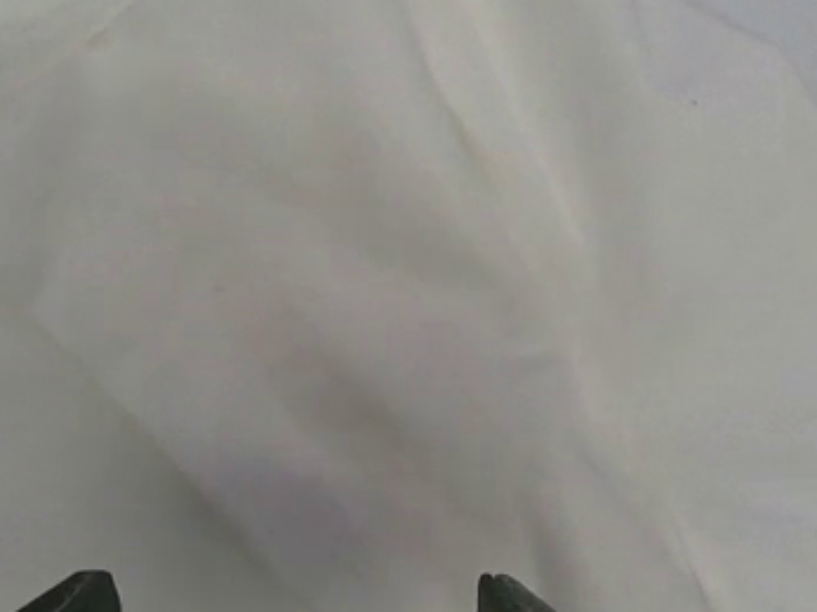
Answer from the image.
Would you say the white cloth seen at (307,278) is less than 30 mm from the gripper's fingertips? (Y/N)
N
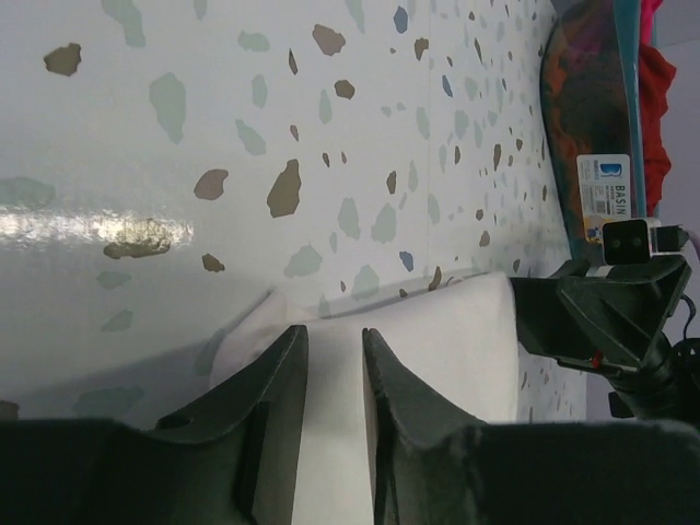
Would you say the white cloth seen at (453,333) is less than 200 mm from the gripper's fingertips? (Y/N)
Y
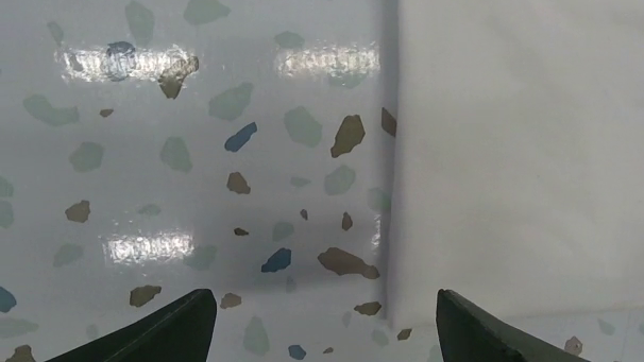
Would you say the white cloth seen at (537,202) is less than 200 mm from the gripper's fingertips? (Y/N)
Y
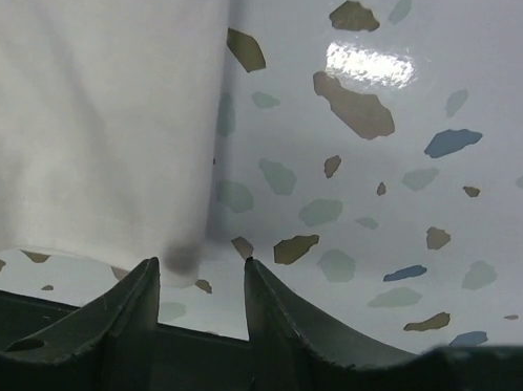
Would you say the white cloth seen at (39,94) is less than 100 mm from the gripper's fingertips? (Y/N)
Y
